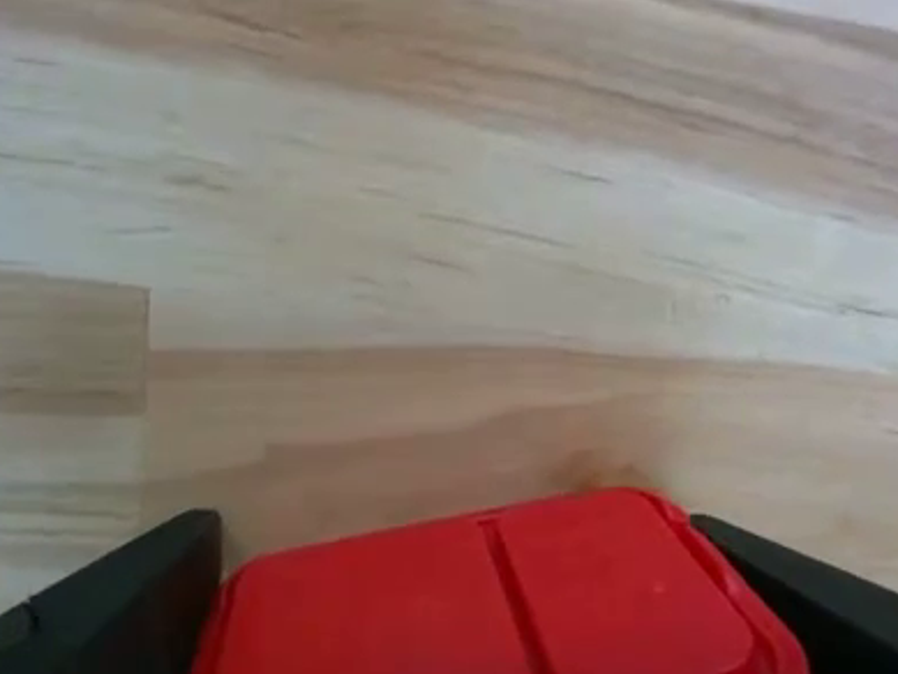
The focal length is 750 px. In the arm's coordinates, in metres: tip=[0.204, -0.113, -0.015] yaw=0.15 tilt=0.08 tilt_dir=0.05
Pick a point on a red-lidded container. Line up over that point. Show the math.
Red-lidded container: pixel (490, 635)
Where the gripper would land: (452, 541)
Gap right in the image: about -0.002 m
Gap up in the image: about 0.008 m (measured parallel to the ground, though from here the point appears below the landing spot)
Image right, in the arm's axes = (cos(yaw), sin(yaw)) = (cos(0.15), sin(0.15)) = (0.989, 0.149)
Image up, in the arm's axes = (-sin(yaw), cos(yaw)) = (-0.149, 0.989)
Move = gap right * image right + gap up * image up = -0.002 * (0.989, 0.149) + 0.008 * (-0.149, 0.989) = (-0.003, 0.008) m
New position = tip + move = (0.204, -0.113) + (-0.003, 0.008) = (0.201, -0.105) m
Distance to move = sqrt((-0.003)^2 + 0.008^2) = 0.009 m
Lined up before moving (within 0.02 m)? 0.009 < 0.02, so yes
